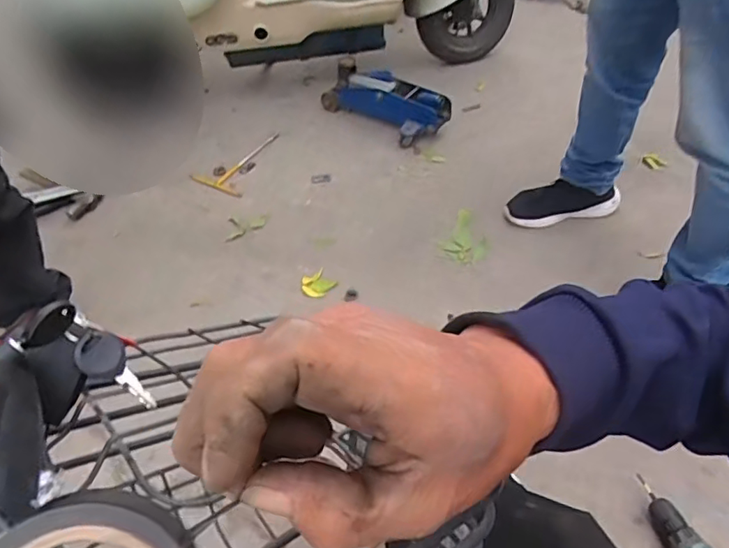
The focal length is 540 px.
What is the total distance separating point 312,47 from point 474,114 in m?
0.51

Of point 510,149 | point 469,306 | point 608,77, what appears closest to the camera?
point 608,77

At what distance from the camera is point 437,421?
14.9 cm

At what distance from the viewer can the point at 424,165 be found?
1.47 meters

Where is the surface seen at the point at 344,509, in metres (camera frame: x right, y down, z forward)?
(-0.006, 0.069, 0.160)

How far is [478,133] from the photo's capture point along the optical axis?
1.53 metres

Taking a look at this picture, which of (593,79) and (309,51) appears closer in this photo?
(593,79)

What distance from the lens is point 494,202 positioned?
4.716 feet

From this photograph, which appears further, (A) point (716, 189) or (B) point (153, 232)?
(B) point (153, 232)

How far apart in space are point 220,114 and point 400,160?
536mm

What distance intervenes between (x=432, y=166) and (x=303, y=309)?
0.57 meters

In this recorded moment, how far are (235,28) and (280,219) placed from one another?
57.2cm

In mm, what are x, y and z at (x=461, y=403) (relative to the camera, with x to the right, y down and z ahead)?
(28, 37, 154)

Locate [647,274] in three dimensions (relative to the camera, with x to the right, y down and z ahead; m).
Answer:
(0.656, 0.002, 1.252)

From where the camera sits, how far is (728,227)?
87.2 centimetres

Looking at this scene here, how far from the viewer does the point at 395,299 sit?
1179 mm

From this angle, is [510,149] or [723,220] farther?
[510,149]

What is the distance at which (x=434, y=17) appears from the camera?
167.1cm

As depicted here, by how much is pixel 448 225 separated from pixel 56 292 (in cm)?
84.2

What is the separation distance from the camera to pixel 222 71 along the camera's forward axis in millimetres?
1527

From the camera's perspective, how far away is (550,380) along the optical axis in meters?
0.21

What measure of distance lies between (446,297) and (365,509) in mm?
1048

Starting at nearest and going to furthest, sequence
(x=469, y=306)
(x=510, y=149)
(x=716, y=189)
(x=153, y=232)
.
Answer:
1. (x=716, y=189)
2. (x=469, y=306)
3. (x=153, y=232)
4. (x=510, y=149)
